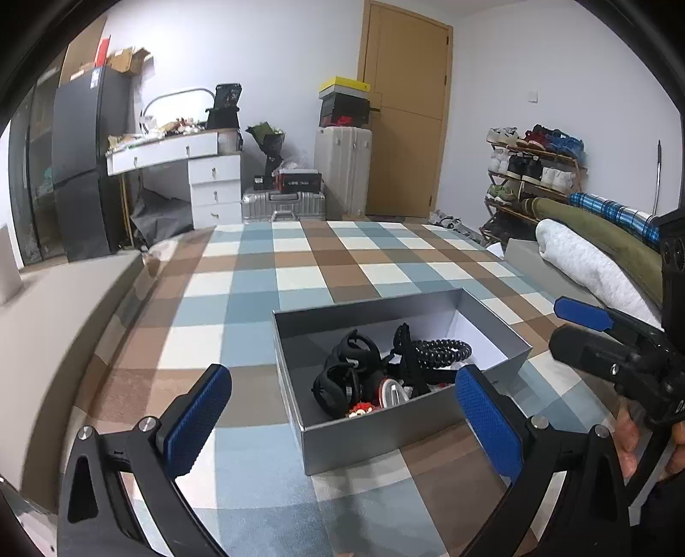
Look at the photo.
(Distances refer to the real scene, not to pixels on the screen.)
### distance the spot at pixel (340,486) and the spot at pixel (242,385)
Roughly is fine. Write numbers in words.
Four inches.

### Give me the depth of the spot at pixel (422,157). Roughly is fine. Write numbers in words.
Eighty-three inches.

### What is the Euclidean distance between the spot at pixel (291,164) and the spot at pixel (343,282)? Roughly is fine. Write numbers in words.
Sixty-one inches.

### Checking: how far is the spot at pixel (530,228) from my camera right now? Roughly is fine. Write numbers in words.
Fifty-one inches.

